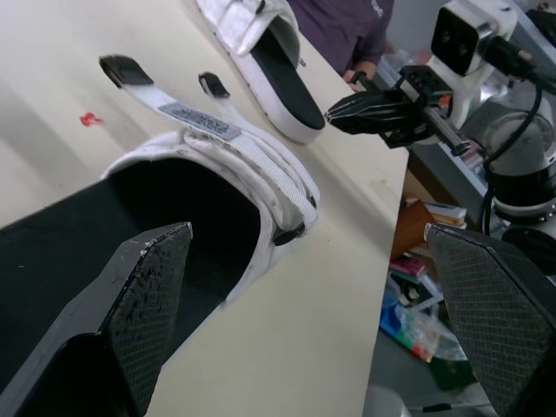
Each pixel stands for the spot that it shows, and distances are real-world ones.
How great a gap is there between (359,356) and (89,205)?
20.1 cm

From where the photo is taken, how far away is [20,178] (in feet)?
0.513

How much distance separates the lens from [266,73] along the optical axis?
0.370m

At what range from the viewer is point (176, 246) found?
91mm

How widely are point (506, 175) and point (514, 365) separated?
34.6 centimetres

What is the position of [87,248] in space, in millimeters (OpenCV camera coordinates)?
(-83, 17, 146)

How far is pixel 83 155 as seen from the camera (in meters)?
0.186

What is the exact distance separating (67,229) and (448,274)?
147 millimetres

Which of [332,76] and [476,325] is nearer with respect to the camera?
[476,325]

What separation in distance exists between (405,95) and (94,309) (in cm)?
28.7

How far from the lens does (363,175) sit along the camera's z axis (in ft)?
1.450

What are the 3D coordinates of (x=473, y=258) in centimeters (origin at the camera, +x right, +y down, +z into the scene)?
(4.5, 1.2, 8.0)

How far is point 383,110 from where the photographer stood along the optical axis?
0.921ft

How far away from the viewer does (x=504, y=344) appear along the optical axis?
0.225 feet

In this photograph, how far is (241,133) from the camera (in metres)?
0.154

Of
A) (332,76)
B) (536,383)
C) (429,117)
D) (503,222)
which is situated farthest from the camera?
(332,76)

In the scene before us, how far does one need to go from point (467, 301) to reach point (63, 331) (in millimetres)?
85

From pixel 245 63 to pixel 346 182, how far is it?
0.572ft

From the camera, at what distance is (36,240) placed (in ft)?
0.445

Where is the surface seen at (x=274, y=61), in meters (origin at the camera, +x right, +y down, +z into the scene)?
(-0.006, -0.174, 0.407)

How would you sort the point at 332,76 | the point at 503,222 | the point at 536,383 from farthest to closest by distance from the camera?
the point at 332,76 → the point at 503,222 → the point at 536,383

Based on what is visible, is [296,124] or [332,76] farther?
[332,76]

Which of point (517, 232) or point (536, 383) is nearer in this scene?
point (536, 383)
